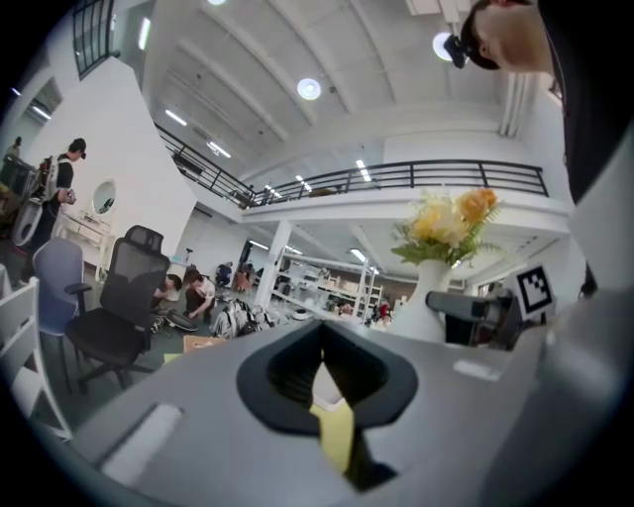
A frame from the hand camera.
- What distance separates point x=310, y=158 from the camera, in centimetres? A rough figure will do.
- approx. 560 centimetres
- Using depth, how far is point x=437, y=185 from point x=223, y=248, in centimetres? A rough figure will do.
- approx. 658 centimetres
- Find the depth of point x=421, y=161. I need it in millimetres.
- approx. 2315 millimetres
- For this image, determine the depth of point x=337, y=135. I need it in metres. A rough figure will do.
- approx. 3.87 metres
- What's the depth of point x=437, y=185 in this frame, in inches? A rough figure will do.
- approx. 81 inches
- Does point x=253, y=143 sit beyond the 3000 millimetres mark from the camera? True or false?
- true
